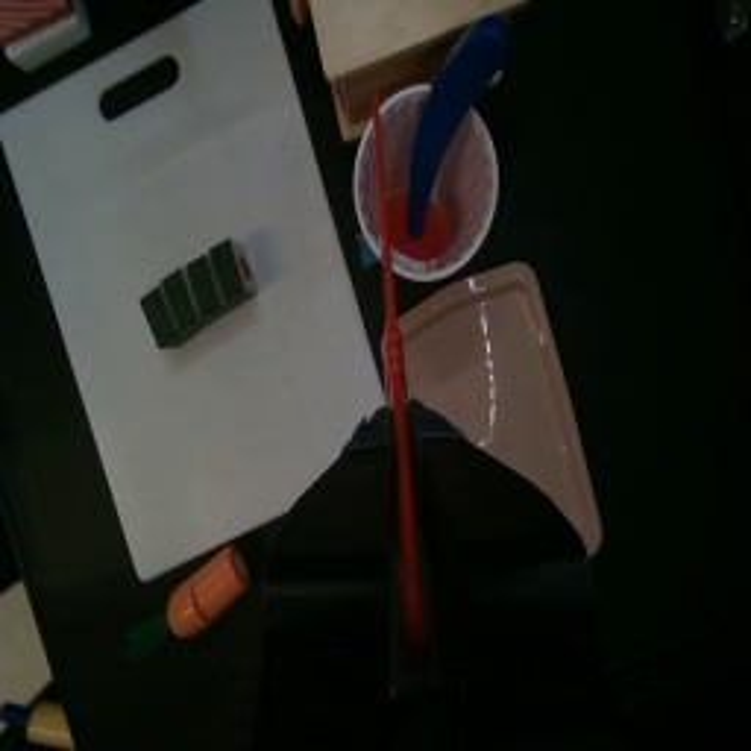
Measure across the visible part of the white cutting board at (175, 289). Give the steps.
Actual size ≈ 28.4 cm
Edge pixels: (62, 324), (337, 240)
Size in pixels = sqrt((337 - 62)^2 + (324 - 240)^2) = 288 px
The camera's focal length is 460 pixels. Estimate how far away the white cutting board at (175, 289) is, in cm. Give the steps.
Distance from the camera = focal length * actual size / size in pixels = 460 * 28.4 / 288 = 45.4 cm
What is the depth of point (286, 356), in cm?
43.7
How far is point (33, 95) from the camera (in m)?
0.460
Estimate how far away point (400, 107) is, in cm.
32.9
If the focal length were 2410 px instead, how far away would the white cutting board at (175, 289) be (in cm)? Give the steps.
Distance from the camera = focal length * actual size / size in pixels = 2410 * 28.4 / 288 = 237.7 cm
